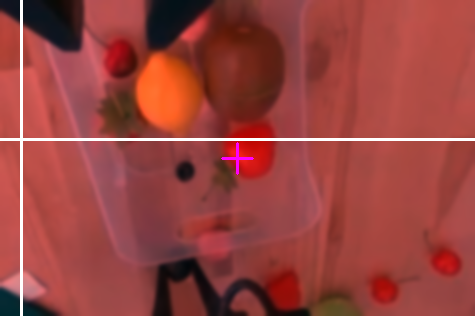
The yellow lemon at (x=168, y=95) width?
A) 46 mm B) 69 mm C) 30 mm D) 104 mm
A
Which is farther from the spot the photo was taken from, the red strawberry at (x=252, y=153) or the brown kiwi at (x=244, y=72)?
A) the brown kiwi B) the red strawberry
B
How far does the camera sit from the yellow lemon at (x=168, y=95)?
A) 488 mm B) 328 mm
B
